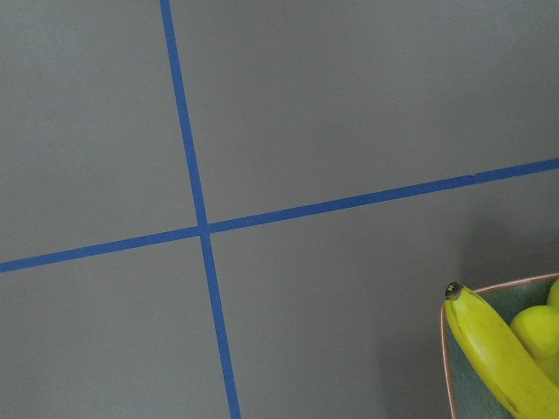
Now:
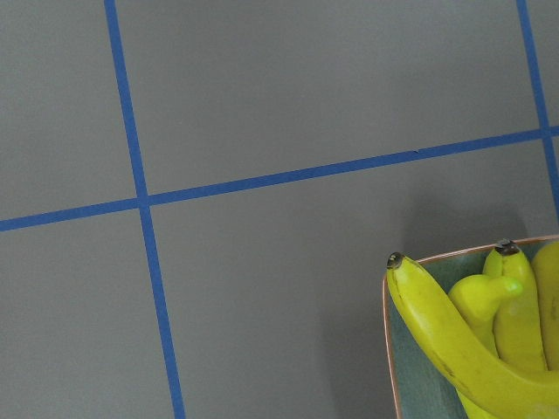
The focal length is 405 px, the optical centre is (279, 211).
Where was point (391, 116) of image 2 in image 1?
[446, 141]
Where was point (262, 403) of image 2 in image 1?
out of view
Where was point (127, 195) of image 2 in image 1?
[189, 224]
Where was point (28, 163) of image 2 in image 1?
[100, 195]
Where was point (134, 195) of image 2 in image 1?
[195, 224]
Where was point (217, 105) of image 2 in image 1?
[273, 136]
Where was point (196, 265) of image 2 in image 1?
[253, 290]
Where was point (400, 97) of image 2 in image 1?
[454, 122]
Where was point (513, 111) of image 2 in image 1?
out of view
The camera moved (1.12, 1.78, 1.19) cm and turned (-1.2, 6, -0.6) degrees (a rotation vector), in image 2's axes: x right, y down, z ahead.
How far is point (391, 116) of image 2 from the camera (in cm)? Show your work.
Same point in image 1: (446, 141)
Lens distortion: small
With the camera's turn undone = (446, 141) rotated by (1.2, -6, 0.6) degrees = (400, 136)
Parallax in y = 136 - 116 = 20 px
Pixels from centre = 136 - 211 = -75 px
Depth = (focal length * move down - pixels from centre * move ahead) / parallax = (405 * 1.78 - (-75) * 1.19) / 20 = (720.9 - (-89.25)) / 20 = 810.15 / 20 = 40.5 cm
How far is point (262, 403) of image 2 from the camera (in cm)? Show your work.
Same point in image 1: out of view, so can't triangulate
Depth by eye ~ 39.0 cm
